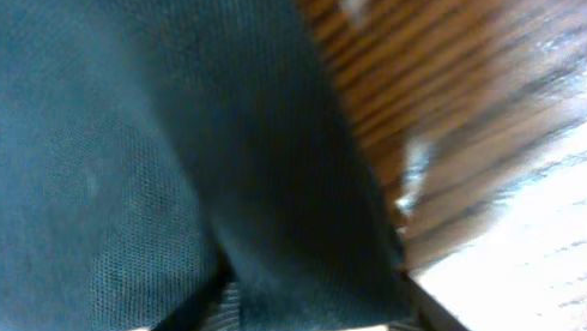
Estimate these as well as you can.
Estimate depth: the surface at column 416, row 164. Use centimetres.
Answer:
7.4
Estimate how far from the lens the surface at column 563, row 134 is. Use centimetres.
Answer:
6.4
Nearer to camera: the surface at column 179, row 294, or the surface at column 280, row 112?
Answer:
surface at column 280, row 112
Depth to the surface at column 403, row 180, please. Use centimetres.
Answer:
7.7
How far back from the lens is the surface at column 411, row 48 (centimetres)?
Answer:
6.0
